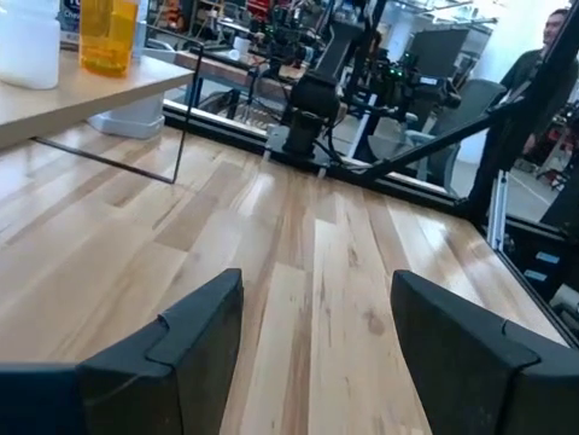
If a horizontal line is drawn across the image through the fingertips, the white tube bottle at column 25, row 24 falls above it.
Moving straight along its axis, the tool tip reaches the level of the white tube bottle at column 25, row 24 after 14.6 cm.
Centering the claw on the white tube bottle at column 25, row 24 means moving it 16.0 cm left and 8.5 cm up.
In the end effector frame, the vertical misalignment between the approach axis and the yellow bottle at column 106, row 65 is 6.6 cm up.
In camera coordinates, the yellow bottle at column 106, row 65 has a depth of 31.5 cm.
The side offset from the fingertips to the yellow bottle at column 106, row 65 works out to 16.0 cm left.
